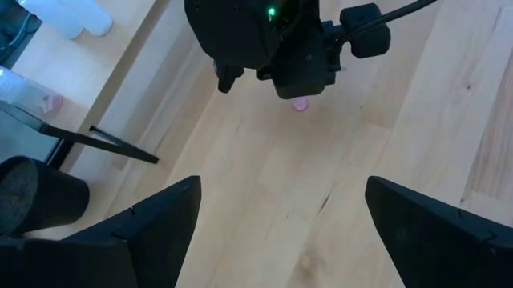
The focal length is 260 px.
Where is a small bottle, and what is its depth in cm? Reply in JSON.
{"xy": [24, 93], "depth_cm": 29.4}
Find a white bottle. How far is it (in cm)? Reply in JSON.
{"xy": [58, 21], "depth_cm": 32.9}
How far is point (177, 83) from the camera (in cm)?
47.5
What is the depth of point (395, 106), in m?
0.348
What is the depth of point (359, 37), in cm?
25.3
